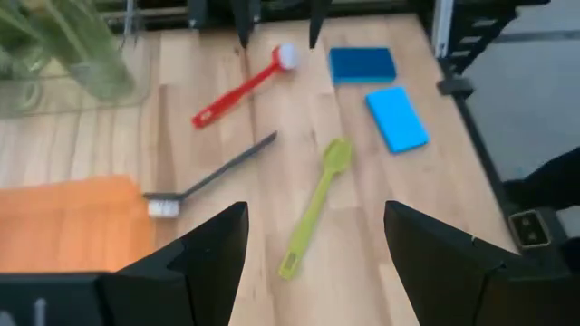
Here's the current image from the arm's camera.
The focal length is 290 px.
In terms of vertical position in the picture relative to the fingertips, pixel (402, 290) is further down.
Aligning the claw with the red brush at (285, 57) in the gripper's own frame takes 23 millimeters to the left and 58 millimeters up.
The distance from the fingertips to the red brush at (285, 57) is 399 millimeters.
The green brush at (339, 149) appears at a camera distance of 398 millimeters.
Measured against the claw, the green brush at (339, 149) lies right.
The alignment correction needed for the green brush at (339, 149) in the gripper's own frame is 52 millimeters to the right and 60 millimeters down.
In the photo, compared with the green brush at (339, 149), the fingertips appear lower.
